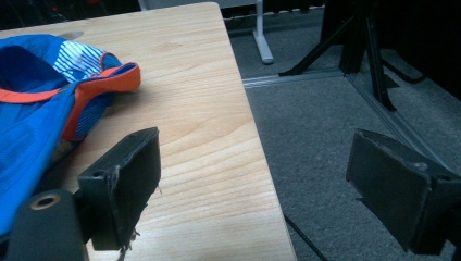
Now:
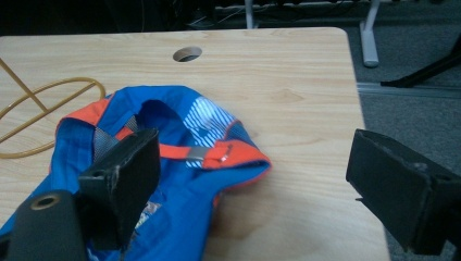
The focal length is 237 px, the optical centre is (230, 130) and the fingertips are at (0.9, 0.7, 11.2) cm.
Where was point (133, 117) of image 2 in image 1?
out of view
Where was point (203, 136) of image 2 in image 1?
[80, 78]
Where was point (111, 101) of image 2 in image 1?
out of view
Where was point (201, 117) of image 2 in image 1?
[72, 57]
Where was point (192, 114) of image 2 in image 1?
[62, 56]
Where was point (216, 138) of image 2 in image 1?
[92, 75]
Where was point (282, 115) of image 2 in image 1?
[162, 58]
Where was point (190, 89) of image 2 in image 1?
[58, 37]
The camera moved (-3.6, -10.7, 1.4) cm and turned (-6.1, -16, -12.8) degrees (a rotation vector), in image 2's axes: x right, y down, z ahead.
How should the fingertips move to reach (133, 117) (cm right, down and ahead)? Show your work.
In image 1: out of view, so can't triangulate
Depth ~ 24.7 cm
Right of the camera = (x - centre x) * depth / focal length = (133 - 230) * 24.7 / 237 = -10.1 cm
Down from the camera = (y - centre y) * depth / focal length = (117 - 130) * 24.7 / 237 = -1.4 cm
From the fingertips = (right, down, depth) - fingertips = (-10.1, -1.4, 24.7) - (0.9, 0.7, 11.2) = (-11.0, -2.1, 13.5) cm
Between the fingers? no
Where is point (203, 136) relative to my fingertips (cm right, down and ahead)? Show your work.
In image 1: (80, 78)
Lens distortion: small
Without the rotation = (80, 78) rotated by (6.1, 16, 12.8) degrees = (173, 36)
Disparity in y = 36 - 136 = -100 px
Pixels from centre = 36 - 130 = -94 px
Depth = (focal length * move down - pixels from centre * move ahead) / disparity = (237 * (-10.7) - (-94) * 1.4) / (-100) = (-2535.9 - (-131.6)) / (-100) = -2404.3 / (-100) = 24.0 cm
Right of the camera = (x - centre x) * depth / focal length = (203 - 230) * 24.0 / 237 = -2.7 cm
Down from the camera = (y - centre y) * depth / focal length = (136 - 130) * 24.0 / 237 = 0.6 cm
From the fingertips = (right, down, depth) - fingertips = (-2.7, 0.6, 24.0) - (0.9, 0.7, 11.2) = (-3.6, -0.1, 12.8) cm
Between the fingers? no
